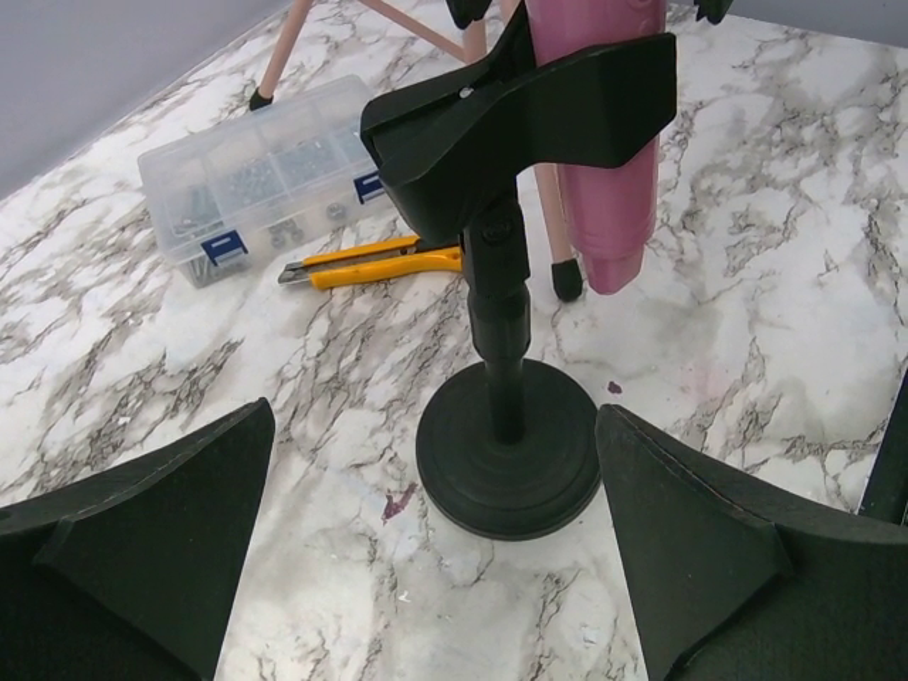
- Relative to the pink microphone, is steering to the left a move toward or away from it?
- away from
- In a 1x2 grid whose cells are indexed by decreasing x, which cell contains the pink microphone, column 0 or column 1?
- column 0
